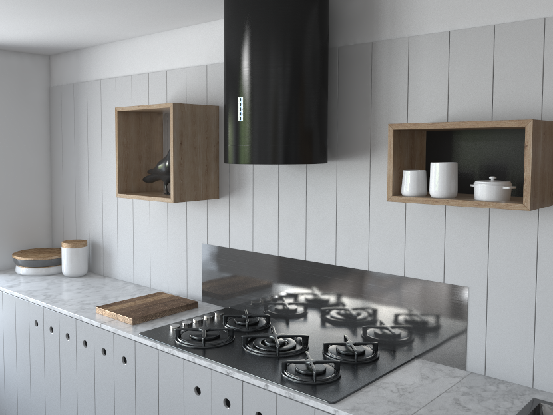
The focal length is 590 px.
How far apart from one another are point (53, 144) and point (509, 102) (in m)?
2.92

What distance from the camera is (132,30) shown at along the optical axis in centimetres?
303

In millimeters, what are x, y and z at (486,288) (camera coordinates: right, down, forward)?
(716, 273, 2087)

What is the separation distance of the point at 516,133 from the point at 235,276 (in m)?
1.42

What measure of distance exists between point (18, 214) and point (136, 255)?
3.26 ft

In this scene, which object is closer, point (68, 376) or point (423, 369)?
point (423, 369)

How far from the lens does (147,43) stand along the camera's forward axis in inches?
124

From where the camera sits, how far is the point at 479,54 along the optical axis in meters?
2.03

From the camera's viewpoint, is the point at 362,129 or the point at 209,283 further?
the point at 209,283

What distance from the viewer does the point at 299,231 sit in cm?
258

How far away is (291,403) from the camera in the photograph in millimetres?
1933

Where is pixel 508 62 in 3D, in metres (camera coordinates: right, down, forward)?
(0.76, -0.48, 1.98)

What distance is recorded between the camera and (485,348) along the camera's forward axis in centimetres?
211

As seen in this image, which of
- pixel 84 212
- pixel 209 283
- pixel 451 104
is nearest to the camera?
pixel 451 104

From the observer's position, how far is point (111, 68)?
11.1 ft

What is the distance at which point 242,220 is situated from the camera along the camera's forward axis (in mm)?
2786

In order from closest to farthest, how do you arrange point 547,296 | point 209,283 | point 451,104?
point 547,296
point 451,104
point 209,283

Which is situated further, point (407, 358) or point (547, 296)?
point (407, 358)

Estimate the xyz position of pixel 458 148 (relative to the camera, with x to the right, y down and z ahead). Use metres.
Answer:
(0.63, -0.21, 2.10)

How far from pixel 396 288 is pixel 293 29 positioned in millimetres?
1047

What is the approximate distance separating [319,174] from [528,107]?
0.84 metres

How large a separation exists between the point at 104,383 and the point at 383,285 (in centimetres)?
131

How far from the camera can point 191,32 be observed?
115 inches
